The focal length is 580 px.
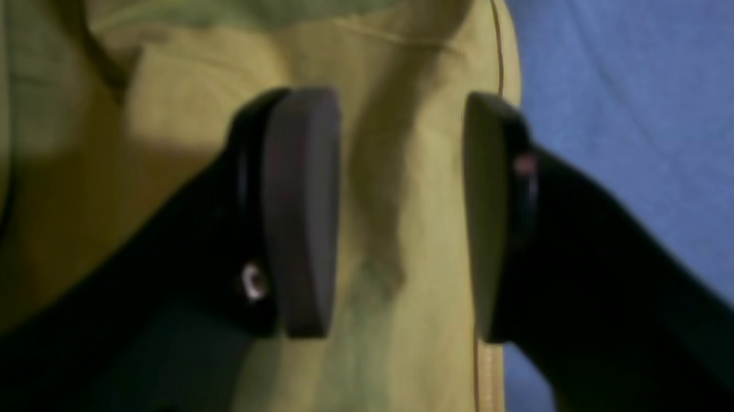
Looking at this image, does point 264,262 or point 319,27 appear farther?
point 319,27

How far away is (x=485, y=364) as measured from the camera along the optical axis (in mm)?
188

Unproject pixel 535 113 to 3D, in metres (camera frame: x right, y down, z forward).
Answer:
(0.057, -0.031, 0.189)

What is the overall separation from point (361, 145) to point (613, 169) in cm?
8.4

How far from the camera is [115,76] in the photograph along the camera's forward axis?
0.171 meters

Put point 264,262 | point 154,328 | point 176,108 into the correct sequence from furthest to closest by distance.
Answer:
point 176,108 > point 264,262 > point 154,328

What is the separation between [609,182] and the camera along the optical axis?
188 millimetres

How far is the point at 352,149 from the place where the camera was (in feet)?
0.609

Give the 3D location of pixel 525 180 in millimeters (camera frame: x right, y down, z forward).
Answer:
(22, -4, 80)

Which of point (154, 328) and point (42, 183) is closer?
point (154, 328)

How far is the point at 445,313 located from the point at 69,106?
128mm

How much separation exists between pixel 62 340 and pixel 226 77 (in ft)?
0.384

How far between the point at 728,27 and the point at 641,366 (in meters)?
0.173

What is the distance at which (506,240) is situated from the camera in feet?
0.271

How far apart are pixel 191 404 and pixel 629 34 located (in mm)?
178

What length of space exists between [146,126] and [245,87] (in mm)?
29

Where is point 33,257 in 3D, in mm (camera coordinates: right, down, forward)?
(-95, 14, 171)

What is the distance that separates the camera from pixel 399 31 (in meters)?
0.187

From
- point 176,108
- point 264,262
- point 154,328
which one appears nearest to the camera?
point 154,328

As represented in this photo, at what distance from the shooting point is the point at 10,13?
17.2 cm

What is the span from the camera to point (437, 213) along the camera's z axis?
0.590 ft

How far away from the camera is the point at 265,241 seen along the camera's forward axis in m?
0.089
